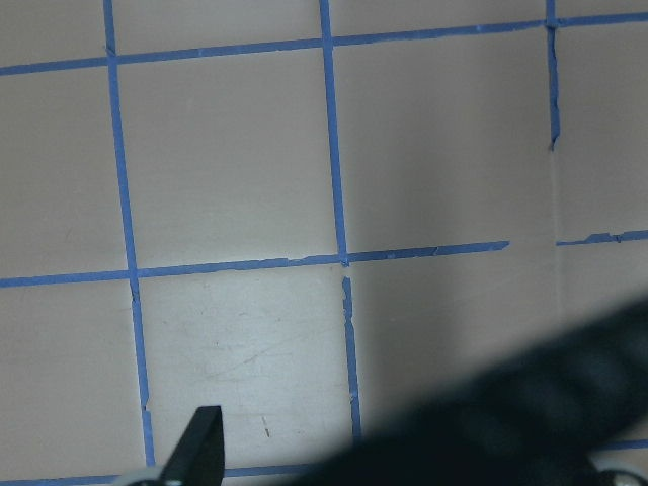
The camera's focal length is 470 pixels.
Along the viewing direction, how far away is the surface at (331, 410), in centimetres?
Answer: Close to 53.7 cm.
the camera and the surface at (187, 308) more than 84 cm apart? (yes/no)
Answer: no
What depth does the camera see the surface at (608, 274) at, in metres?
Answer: The depth is 0.524 m.
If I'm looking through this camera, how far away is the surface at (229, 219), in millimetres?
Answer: The camera is 527 mm from the surface at (229, 219).
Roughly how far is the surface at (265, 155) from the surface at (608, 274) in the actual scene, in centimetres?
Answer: The distance is about 40.6 cm.
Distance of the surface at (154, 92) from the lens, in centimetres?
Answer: The camera is 52.0 cm from the surface at (154, 92).
